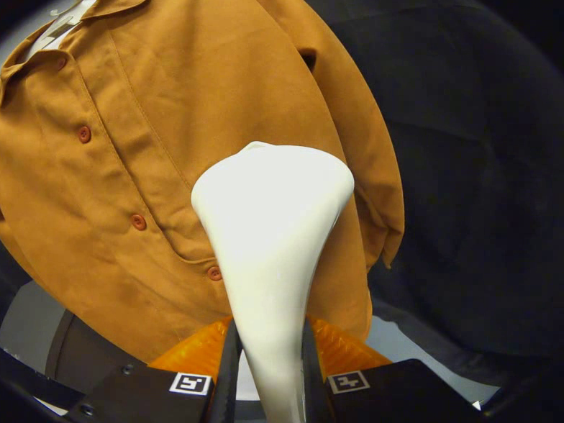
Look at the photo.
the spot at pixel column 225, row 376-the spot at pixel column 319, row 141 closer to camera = The spot at pixel column 225, row 376
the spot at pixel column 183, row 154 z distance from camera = 6.3 in
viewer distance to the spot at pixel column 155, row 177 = 6.4 in
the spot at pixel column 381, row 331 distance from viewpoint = 40.9 in
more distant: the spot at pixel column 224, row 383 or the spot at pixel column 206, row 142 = The spot at pixel column 206, row 142
